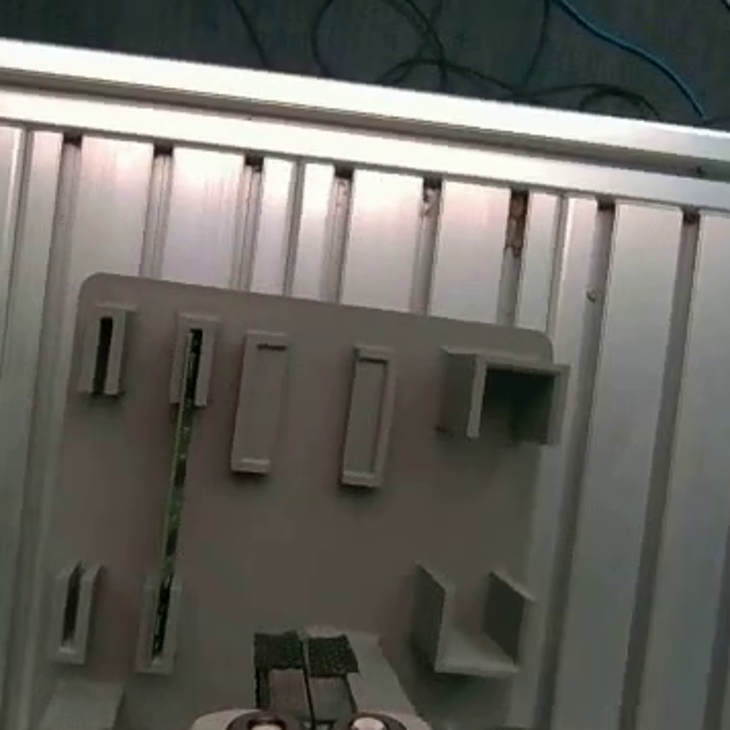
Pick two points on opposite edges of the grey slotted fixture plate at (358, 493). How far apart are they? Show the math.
Real size ~ 20.6 cm
Edges: (54, 507), (522, 568)
Size in the image = sqrt((522 - 54)**2 + (568 - 507)**2) = 472 px
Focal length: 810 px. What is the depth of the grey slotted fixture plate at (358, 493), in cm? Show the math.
Distance = focal length * real size / size in the image = 810 * 20.6 / 472 = 35.4 cm
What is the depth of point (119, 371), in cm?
32.7
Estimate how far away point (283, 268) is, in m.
0.36
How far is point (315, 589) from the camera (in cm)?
35.2
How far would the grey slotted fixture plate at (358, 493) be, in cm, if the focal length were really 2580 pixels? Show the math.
Distance = focal length * real size / size in the image = 2580 * 20.6 / 472 = 112.6 cm
